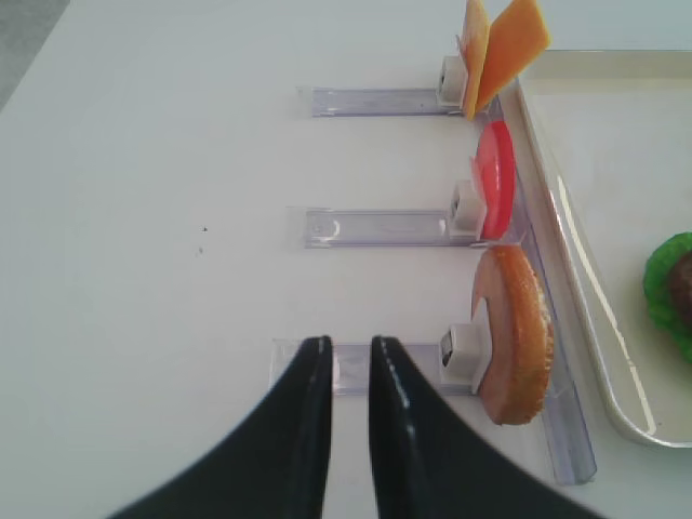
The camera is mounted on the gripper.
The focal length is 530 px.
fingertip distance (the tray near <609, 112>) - 394 millimeters.
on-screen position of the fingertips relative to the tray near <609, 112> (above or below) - Below.
